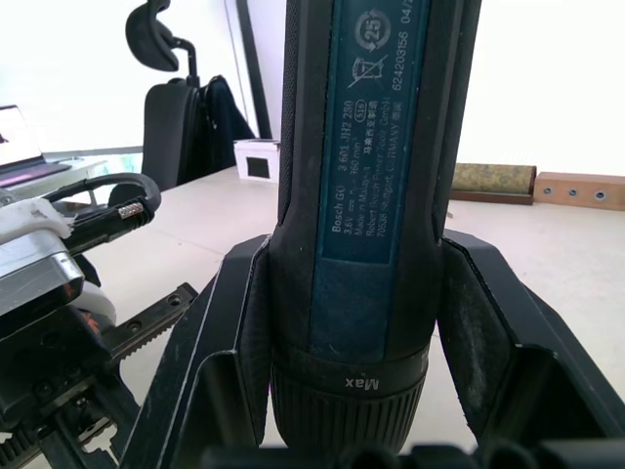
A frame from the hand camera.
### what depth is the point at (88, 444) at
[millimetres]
151 millimetres

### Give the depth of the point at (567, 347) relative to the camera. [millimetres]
58 millimetres

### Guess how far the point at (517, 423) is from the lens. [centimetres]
6.1 centimetres

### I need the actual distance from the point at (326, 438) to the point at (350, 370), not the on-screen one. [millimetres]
19 millimetres

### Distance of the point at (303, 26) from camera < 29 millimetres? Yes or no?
no

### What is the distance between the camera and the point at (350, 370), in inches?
3.1 inches

